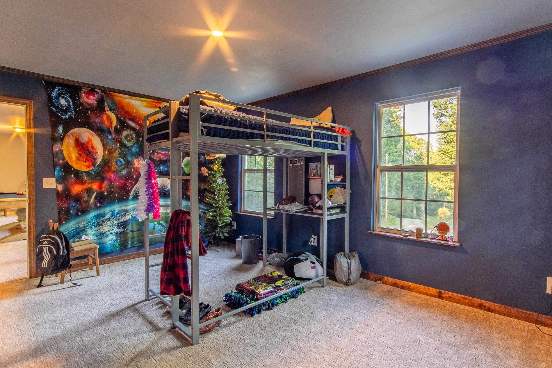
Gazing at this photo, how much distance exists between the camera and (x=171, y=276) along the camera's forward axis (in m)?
2.40

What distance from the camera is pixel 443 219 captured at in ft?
9.73

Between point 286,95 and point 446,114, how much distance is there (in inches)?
92.5

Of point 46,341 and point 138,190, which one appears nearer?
point 46,341

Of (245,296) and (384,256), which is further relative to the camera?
(384,256)

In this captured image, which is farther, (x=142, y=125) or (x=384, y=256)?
(x=142, y=125)

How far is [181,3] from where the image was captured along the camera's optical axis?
6.94 feet

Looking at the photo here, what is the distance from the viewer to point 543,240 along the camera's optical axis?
2.36 m

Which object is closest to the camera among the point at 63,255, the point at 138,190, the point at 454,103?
the point at 454,103

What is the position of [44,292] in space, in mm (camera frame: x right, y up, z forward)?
(-2547, -1198, 3313)

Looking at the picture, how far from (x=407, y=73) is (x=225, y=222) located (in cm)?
354

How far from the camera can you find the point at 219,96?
2.42 m

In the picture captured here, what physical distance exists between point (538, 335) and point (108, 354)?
3.33 m

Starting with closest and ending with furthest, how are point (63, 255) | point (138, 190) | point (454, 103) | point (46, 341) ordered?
point (46, 341) < point (454, 103) < point (63, 255) < point (138, 190)

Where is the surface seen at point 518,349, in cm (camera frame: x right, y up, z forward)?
(181, -123, 206)

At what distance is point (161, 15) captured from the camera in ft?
7.47

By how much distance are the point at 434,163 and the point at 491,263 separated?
1.10m

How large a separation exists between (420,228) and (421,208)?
23 centimetres

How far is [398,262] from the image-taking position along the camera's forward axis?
127 inches

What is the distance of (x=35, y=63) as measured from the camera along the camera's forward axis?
11.0 ft

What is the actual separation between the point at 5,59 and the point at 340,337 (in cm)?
439

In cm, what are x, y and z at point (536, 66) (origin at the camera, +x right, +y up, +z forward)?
(227, 102, 237)

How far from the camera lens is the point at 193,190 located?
2.29 metres
